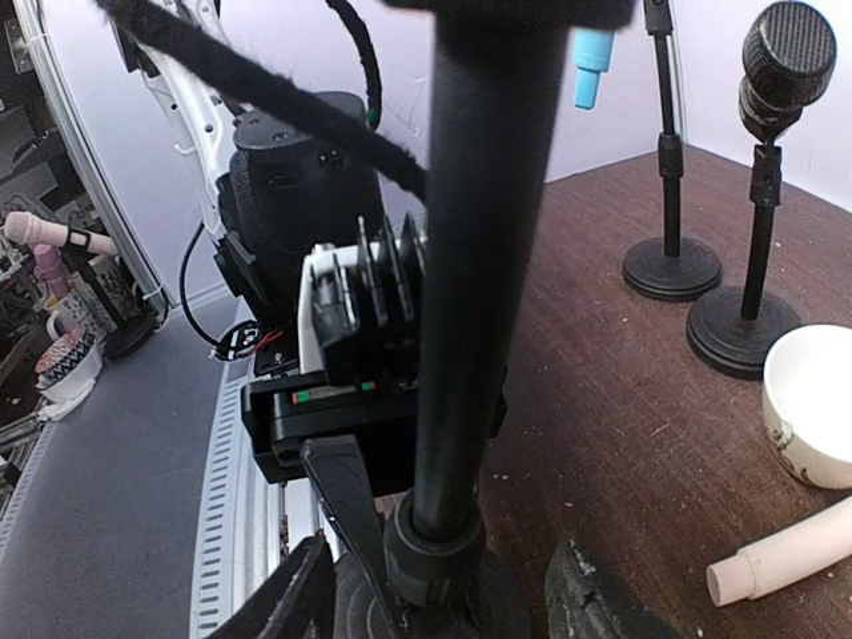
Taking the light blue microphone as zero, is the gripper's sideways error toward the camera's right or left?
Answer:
left
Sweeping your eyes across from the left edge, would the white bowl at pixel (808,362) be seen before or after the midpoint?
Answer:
after
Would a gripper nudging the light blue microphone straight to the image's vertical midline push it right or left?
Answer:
left
